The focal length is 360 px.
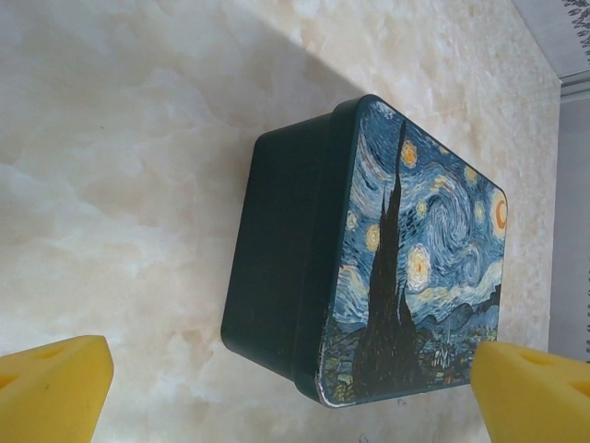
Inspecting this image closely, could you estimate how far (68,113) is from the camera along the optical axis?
145 mm

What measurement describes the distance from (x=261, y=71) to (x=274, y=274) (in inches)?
4.66

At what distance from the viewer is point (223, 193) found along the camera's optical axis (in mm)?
191

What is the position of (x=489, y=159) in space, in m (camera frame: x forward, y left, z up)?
(0.428, -0.239, 0.078)

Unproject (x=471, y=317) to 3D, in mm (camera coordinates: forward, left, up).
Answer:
(217, -110, -56)

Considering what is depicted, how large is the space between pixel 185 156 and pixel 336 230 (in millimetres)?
86

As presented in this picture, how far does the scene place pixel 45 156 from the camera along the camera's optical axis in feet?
0.458

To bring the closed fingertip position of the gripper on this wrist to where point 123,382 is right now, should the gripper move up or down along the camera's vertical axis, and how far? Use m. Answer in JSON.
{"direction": "down", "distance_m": 0.035}

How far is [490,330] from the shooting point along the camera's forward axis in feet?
0.778

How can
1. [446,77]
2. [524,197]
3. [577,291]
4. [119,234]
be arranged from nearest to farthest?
[119,234]
[446,77]
[524,197]
[577,291]

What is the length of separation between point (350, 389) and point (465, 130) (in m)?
0.334

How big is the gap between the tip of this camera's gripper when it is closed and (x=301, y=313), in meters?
0.050

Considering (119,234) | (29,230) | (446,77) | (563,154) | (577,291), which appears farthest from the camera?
(563,154)

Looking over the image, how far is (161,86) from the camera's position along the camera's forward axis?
0.557ft

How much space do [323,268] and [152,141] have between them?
9.8 cm

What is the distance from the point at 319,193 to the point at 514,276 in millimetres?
449

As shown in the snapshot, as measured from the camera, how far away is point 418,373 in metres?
0.178

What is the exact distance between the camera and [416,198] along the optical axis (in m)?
0.174

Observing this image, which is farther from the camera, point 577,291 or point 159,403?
point 577,291

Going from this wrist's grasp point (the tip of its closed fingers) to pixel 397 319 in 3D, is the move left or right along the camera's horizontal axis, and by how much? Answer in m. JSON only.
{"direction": "right", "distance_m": 0.049}

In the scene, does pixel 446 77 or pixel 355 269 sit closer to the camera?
pixel 355 269

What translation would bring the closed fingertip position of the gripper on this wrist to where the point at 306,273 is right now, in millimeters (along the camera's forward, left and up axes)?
(53, -6, 14)

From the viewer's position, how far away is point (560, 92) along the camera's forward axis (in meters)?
0.640

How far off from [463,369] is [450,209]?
94 millimetres

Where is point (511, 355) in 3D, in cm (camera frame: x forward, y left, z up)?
(8.1, -5.0, -3.0)

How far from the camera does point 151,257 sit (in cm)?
16.7

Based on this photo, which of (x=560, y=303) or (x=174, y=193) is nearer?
(x=174, y=193)
